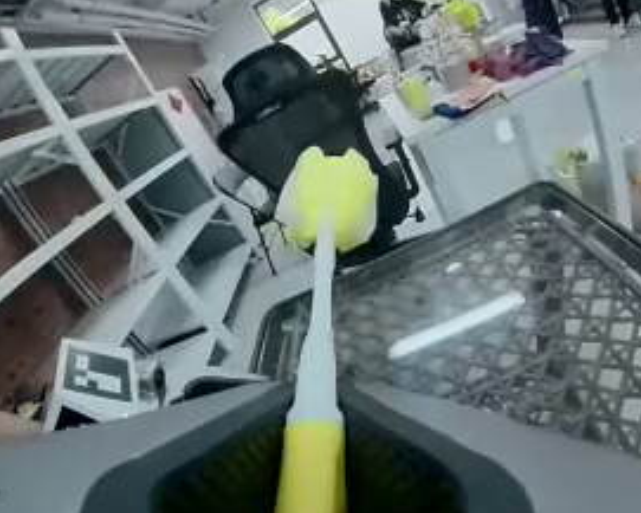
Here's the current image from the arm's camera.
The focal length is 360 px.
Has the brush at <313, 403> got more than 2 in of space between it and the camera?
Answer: yes
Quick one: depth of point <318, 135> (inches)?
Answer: approximately 45.3 in
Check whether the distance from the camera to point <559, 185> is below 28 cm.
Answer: no
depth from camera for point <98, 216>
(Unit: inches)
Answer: approximately 55.2 in
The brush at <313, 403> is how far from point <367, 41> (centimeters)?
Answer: approximately 510.4 cm
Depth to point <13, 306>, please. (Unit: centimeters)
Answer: approximately 141.8 cm
